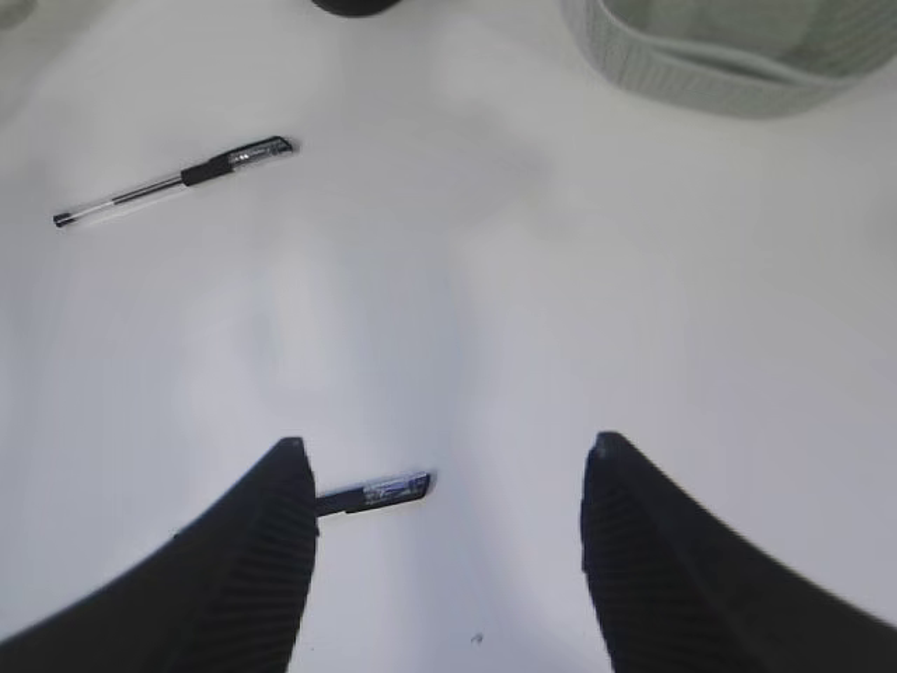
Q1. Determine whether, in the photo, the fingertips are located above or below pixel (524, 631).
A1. Above

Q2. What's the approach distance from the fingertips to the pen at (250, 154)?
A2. 32 cm

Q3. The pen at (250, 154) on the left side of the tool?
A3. Yes

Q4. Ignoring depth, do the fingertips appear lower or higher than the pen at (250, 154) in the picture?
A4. Lower

